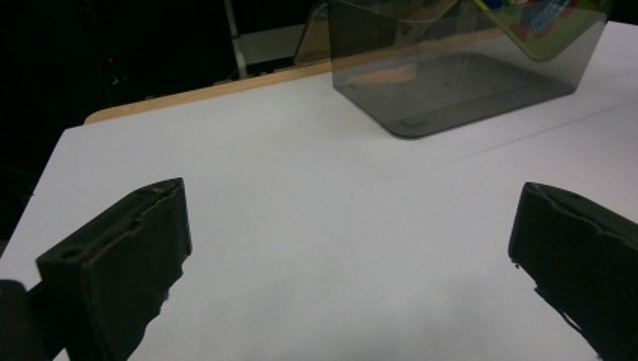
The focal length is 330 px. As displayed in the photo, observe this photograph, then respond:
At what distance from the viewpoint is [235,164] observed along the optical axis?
28.4cm

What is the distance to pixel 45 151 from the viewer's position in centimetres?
123.3

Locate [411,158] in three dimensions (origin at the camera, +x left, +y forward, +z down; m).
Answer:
(-0.077, 0.271, -0.019)

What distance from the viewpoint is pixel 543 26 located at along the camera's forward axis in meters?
0.274

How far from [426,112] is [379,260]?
0.483 ft

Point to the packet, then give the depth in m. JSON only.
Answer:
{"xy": [549, 26], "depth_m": 0.277}

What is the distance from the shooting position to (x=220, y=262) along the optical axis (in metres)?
0.200

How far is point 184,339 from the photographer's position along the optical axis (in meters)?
0.163

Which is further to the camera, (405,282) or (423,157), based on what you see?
(423,157)

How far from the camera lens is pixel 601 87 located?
349 millimetres

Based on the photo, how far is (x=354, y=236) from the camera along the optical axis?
209 mm

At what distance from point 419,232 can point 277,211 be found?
97 mm

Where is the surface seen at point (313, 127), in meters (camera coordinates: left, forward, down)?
(0.005, 0.327, -0.054)

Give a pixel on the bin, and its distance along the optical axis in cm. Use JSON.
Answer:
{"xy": [452, 97], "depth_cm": 27.9}

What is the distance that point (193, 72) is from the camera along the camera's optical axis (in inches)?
62.71

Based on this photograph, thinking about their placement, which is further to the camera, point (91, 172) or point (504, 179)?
point (91, 172)

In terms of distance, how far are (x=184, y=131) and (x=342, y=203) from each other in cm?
20.2

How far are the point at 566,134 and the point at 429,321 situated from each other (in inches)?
9.02

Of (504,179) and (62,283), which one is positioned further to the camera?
(504,179)
